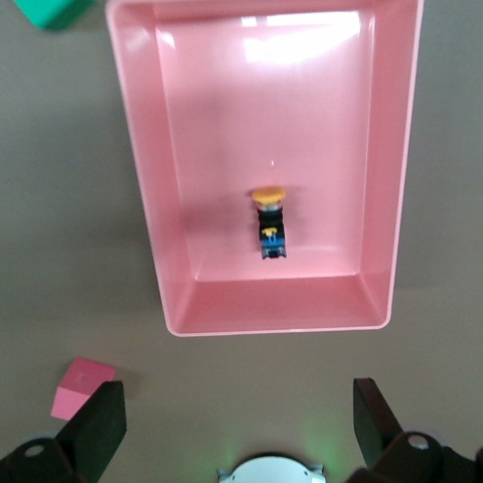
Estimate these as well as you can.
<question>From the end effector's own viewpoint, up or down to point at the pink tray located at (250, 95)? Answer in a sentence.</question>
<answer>Head up to aim at the pink tray.</answer>
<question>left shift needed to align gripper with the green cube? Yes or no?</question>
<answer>yes</answer>
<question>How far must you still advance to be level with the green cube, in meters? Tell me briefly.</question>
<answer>Estimated 0.207 m.</answer>
